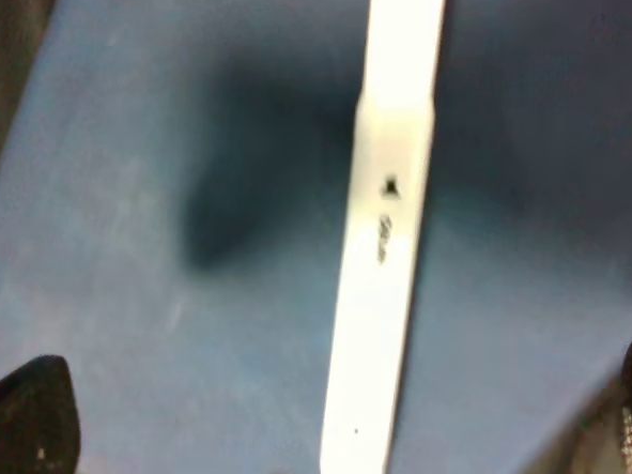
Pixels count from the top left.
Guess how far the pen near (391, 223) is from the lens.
16.0 cm
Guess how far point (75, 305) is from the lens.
18.2 cm
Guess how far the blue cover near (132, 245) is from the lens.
17.4 cm
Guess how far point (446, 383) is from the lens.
18.7 cm
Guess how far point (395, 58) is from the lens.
15.0 cm
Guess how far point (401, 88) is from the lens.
15.1 cm
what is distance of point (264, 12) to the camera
15.1 cm
